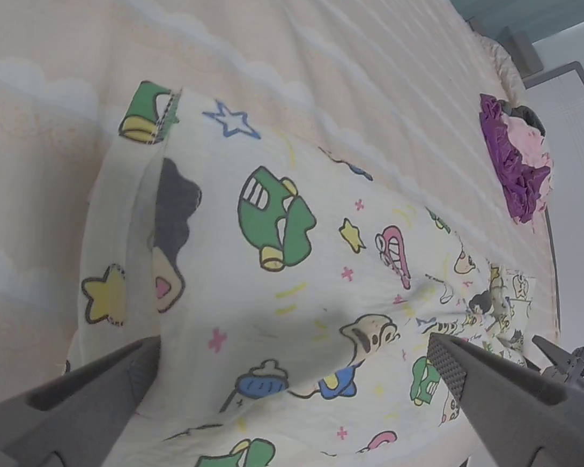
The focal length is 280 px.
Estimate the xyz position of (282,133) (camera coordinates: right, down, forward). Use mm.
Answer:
(-5, -54, 144)

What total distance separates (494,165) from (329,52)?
0.498 m

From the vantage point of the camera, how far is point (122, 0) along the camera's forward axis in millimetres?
110

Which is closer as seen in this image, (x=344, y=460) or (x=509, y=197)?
(x=344, y=460)

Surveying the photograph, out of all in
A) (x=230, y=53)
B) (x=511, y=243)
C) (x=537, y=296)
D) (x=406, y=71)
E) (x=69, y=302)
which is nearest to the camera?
(x=69, y=302)

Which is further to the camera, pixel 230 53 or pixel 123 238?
pixel 230 53

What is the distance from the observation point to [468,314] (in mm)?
222

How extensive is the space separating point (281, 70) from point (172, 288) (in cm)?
15.4

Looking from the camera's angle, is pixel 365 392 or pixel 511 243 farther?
pixel 511 243

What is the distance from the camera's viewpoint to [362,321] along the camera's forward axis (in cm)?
13.9

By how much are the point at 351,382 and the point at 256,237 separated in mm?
103

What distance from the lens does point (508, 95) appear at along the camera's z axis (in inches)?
34.38

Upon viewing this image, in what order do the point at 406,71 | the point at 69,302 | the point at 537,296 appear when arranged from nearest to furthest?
the point at 69,302 → the point at 406,71 → the point at 537,296

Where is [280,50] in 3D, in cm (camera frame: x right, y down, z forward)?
(-0.9, -12.9, 17.2)

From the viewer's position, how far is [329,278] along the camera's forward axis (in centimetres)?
14.1

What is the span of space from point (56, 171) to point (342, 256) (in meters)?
0.142

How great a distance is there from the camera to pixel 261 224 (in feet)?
0.399

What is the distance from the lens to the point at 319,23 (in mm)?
209

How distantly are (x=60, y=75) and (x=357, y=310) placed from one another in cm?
18.6

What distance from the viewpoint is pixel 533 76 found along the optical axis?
1.094m

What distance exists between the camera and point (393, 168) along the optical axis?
0.779 feet

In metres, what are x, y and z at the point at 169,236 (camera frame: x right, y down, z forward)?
(-0.045, 0.001, 0.097)

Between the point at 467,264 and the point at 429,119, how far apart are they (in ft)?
0.614
